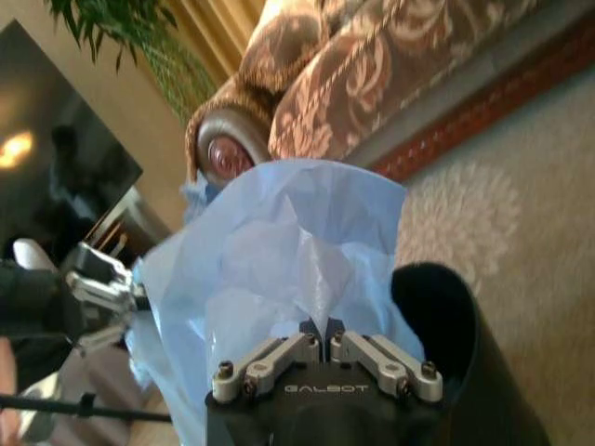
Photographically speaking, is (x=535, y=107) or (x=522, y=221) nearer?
(x=522, y=221)

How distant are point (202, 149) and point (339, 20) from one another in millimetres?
663

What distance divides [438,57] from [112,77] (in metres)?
2.38

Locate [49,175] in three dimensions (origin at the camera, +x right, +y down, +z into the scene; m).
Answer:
(-1.560, -0.252, 1.869)

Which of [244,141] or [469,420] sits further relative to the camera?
[244,141]

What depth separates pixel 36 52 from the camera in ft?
6.14

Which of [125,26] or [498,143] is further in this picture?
[125,26]

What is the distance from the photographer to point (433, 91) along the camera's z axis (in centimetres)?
81.6

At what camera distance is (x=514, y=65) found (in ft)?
2.46

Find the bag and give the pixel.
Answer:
(270, 251)

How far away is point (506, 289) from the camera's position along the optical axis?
61.9 centimetres

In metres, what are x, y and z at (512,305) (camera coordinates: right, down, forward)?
(0.421, 0.113, 0.593)

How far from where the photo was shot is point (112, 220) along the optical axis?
2111 millimetres

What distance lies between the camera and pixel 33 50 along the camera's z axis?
73.13 inches

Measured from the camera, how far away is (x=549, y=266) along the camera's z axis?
0.58 metres

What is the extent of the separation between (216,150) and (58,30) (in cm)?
181.6

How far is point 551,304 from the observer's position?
0.55m

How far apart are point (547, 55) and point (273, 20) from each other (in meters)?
0.80
